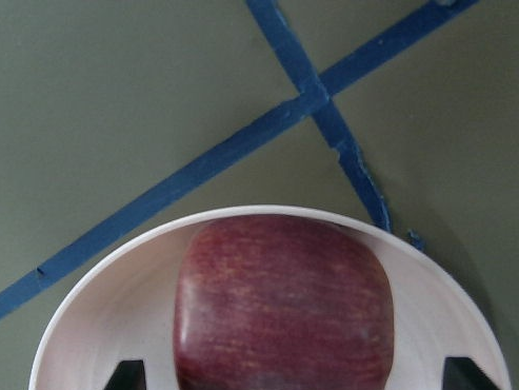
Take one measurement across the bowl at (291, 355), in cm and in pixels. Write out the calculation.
Physical span: about 18.1 cm
Edges: (36, 355), (501, 355)
Apparent span = 501 - 36 = 465 px
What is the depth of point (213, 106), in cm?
19.2
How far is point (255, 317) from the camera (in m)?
0.14
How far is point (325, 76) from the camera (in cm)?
18.8
